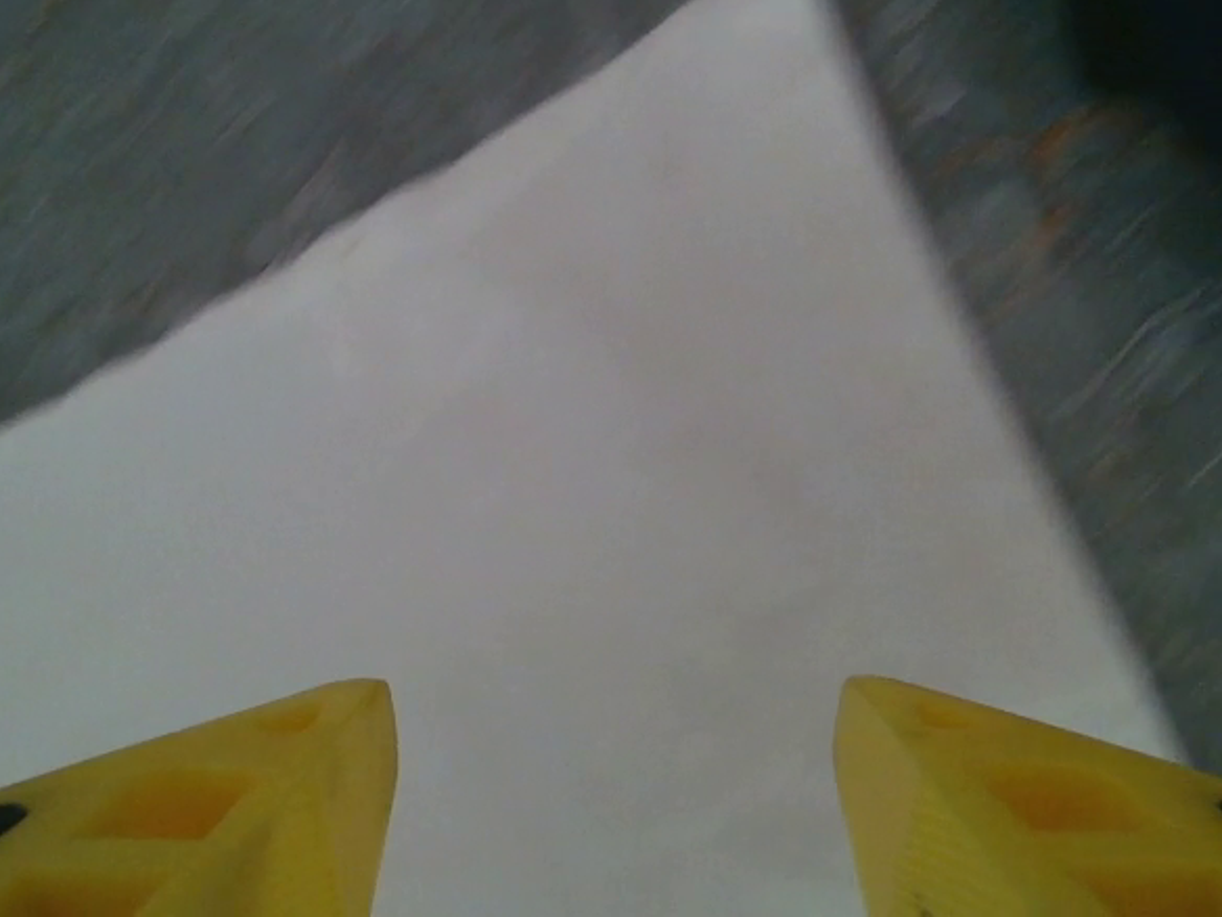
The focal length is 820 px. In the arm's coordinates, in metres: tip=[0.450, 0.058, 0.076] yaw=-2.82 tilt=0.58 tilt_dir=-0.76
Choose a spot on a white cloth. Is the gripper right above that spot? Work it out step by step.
White cloth: at (622, 476)
Spot straight below the gripper: (705, 618)
Offset right in the picture ~ -0.015 m
Offset up in the picture ~ 0.026 m
Picture right, in the arm's axes = (cos(yaw), sin(yaw)) = (cos(-2.82), sin(-2.82)) = (-0.949, -0.316)
Picture up, in the arm's axes = (-sin(yaw), cos(yaw)) = (0.316, -0.949)
Move = offset right * picture right + offset up * picture up = -0.015 * (-0.949, -0.316) + 0.026 * (0.316, -0.949) = (0.022, -0.020) m
Goal = tip + move = (0.450, 0.058) + (0.022, -0.020) = (0.472, 0.038) m
Length of the move = sqrt(0.022**2 + (-0.020)**2) = 0.030 m
Lined up (within 0.02 m)? 0.030 >= 0.02, so no
